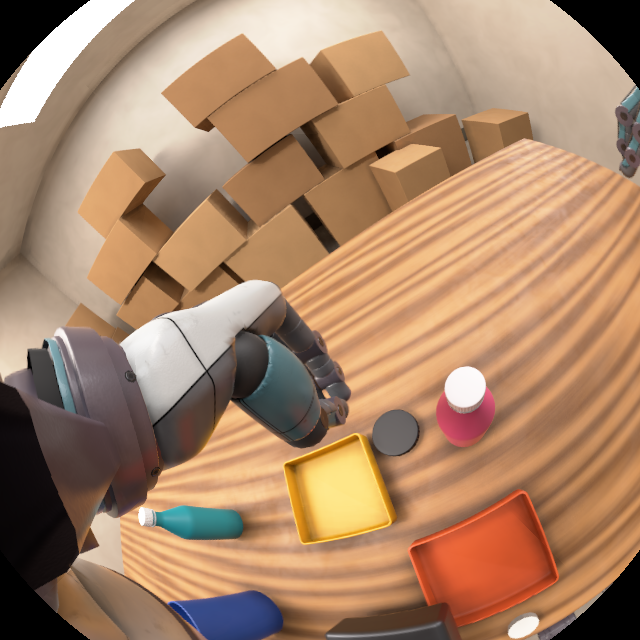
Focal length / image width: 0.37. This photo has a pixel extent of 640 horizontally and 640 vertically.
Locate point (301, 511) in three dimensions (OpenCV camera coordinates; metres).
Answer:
(-0.028, 0.291, 0.279)

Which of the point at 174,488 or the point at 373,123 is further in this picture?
the point at 373,123

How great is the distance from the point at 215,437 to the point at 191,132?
245.1 cm

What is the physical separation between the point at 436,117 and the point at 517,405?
2.325 m

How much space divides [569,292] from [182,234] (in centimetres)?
200.1

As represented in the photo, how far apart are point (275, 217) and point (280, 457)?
5.405ft

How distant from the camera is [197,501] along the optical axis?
0.395 meters

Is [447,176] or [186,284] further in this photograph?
[186,284]

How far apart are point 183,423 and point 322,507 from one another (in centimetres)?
33.0

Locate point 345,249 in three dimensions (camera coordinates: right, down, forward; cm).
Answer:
(6.8, -18.7, 60.9)

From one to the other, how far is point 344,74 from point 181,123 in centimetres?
151.1

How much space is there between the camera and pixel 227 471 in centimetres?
40.8

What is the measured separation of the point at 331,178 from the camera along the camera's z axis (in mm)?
1554

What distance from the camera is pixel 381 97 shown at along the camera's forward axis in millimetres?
1138

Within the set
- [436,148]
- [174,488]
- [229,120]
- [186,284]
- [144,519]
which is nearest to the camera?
[144,519]

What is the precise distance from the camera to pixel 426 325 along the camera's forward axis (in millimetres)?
363

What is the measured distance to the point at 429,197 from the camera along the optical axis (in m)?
0.542

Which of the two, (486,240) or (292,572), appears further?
(486,240)

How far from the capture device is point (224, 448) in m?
0.450

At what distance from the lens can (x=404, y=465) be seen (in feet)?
0.859

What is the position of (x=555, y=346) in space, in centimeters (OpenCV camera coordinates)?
(33.0, 3.7, 21.4)

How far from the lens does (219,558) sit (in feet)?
0.913

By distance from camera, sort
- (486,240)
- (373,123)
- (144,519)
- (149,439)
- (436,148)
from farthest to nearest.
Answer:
(373,123) > (436,148) > (486,240) > (144,519) > (149,439)
